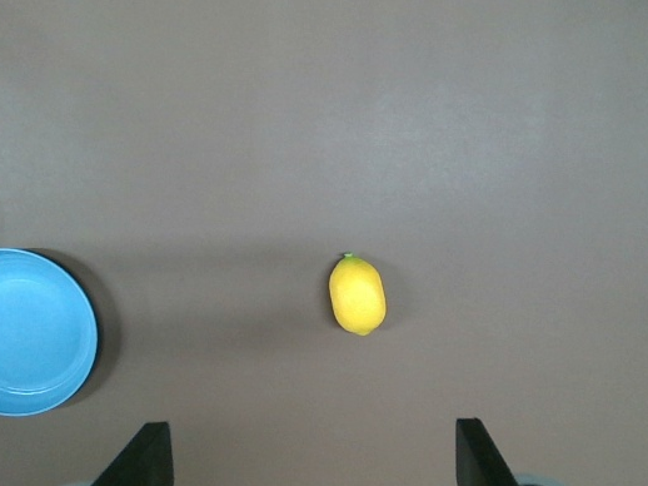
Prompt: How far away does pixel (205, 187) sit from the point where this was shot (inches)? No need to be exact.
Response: 22 in from the camera.

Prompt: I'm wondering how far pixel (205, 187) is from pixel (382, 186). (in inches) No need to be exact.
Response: Roughly 8 in in a straight line.

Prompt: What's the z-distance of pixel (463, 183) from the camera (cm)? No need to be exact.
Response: Estimated at 55 cm.

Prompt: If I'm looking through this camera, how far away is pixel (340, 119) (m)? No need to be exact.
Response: 0.55 m, roughly.

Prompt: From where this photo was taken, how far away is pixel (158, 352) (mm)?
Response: That's 591 mm.

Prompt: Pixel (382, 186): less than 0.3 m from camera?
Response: No

